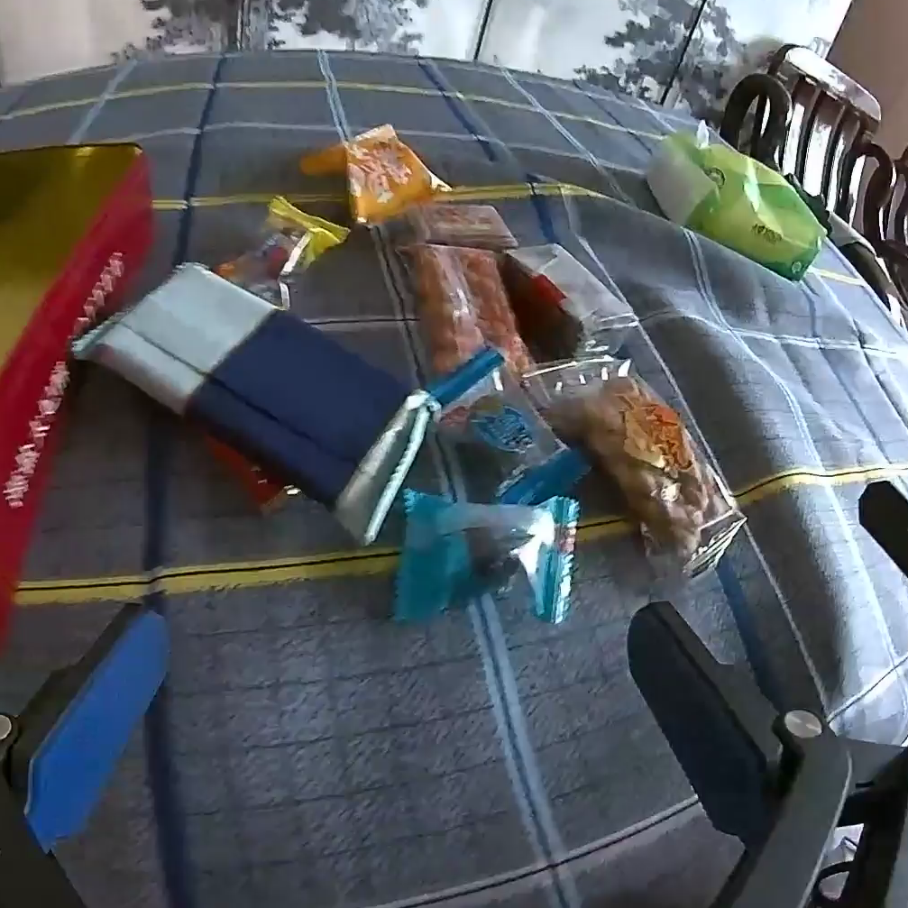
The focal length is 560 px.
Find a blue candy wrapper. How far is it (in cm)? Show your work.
Location: (459, 549)
Endpoints: (400, 555), (571, 563)
Size in pixels = √((571 − 400)² + (563 − 555)²) = 171 px
True size ≈ 5.4 cm
Distance = focal length × true size ÷ size in pixels = 560 × 5.4 ÷ 171 = 17.7 cm
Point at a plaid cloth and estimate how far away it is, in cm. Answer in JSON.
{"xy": [349, 805], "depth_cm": 12.9}
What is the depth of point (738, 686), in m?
0.070
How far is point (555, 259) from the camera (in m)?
0.248
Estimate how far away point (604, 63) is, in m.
0.974
